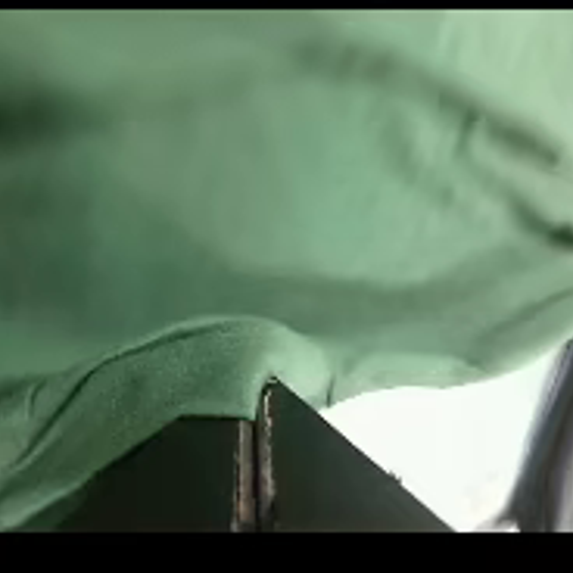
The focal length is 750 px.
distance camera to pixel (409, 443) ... 49.3 centimetres.
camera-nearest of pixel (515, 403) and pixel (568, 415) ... Pixel (515, 403).
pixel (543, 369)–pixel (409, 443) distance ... 23.7 centimetres.
